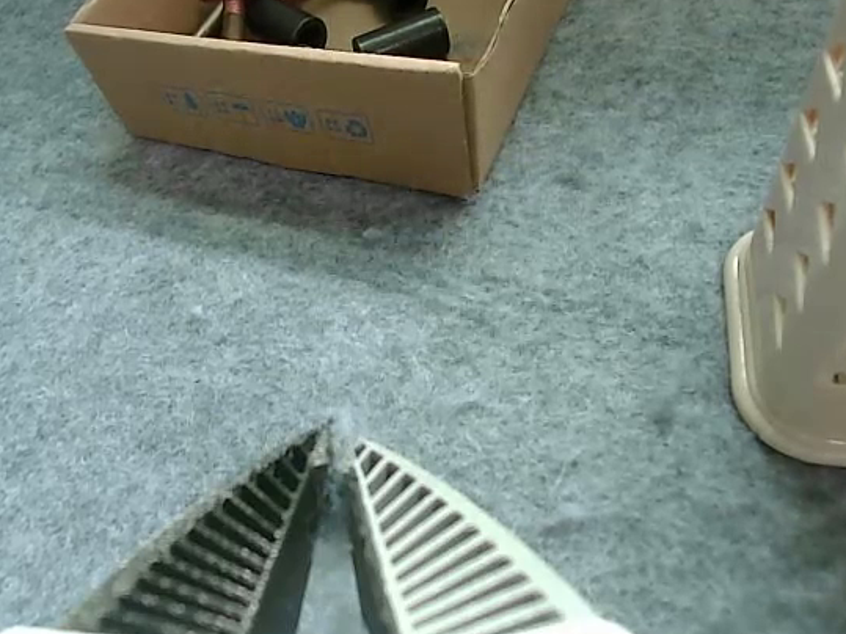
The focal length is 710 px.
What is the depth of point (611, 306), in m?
0.205
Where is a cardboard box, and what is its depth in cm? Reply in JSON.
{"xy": [314, 104], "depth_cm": 22.7}
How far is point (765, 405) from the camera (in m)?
0.174
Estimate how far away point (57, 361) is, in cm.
23.4
